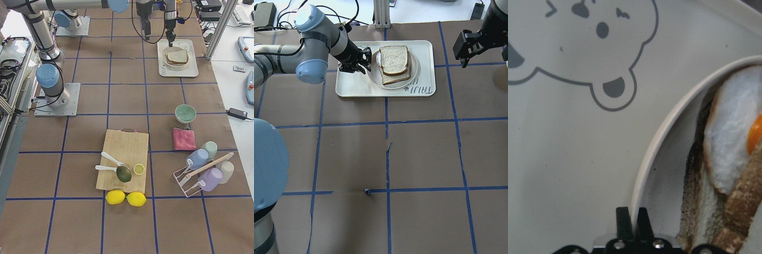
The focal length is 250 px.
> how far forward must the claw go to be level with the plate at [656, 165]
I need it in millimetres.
around 17 mm
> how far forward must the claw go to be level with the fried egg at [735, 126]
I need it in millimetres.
around 13 mm
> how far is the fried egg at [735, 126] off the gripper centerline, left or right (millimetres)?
69 mm to the right
